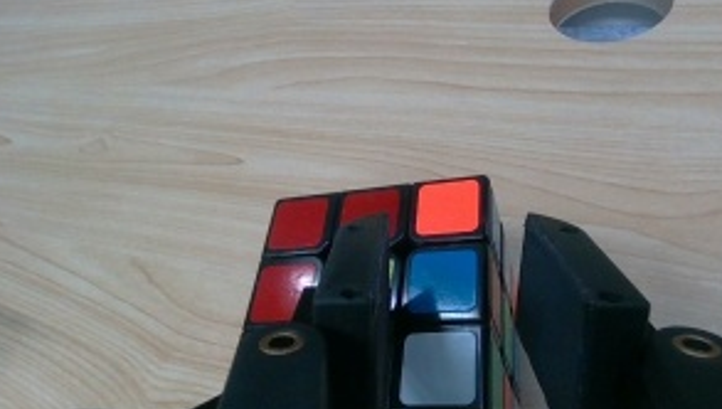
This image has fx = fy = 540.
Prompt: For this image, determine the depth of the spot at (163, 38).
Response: It's about 34.7 cm away.

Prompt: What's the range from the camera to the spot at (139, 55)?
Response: The depth is 34.4 cm.

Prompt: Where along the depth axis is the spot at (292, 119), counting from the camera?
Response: About 25.4 cm.

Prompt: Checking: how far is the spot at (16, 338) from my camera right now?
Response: Roughly 23.0 cm from the viewpoint.

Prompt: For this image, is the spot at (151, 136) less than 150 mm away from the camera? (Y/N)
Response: N

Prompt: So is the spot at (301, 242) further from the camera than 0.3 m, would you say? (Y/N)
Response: N

